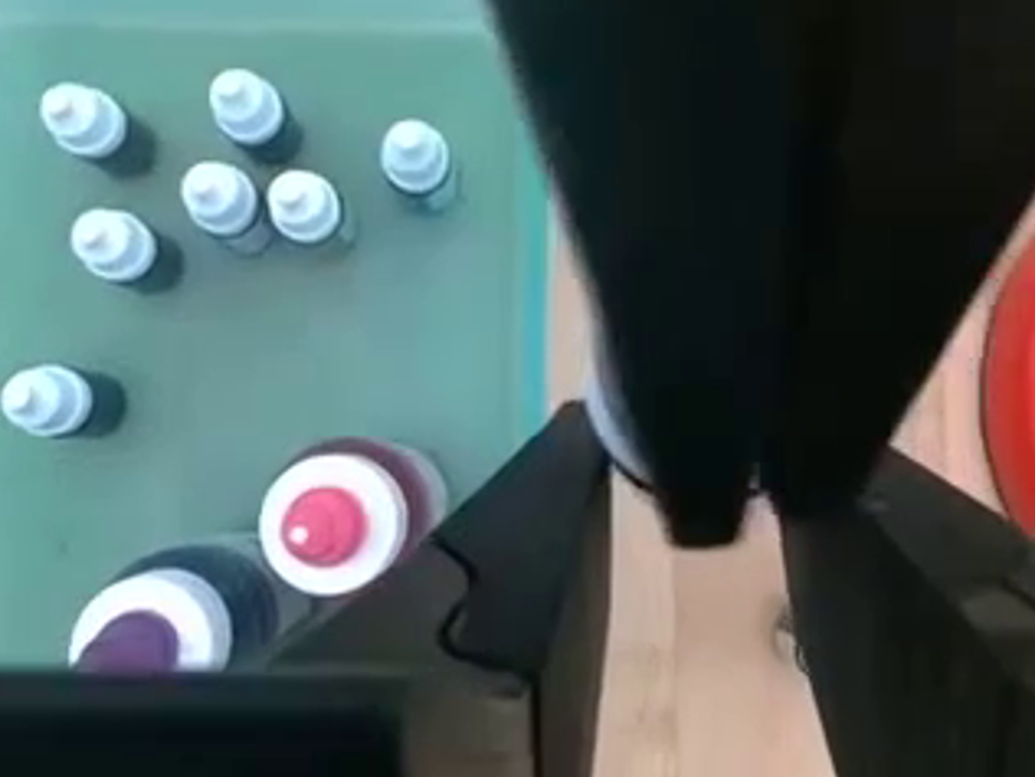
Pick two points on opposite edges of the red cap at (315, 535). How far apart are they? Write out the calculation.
True size ≈ 1.5 cm
Edge pixels: (296, 555), (352, 500)
Apparent size = √((352 - 296)² + (555 - 500)²) = 78 px
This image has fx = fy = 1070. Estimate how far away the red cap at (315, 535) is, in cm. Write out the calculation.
Distance = focal length · true size / apparent size = 1070 · 1.5 / 78 = 20.6 cm
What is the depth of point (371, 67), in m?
0.324
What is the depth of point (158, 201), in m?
0.315
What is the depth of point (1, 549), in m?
0.298
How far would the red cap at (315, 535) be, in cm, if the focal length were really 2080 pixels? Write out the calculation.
Distance = focal length · true size / apparent size = 2080 · 1.5 / 78 = 40.0 cm
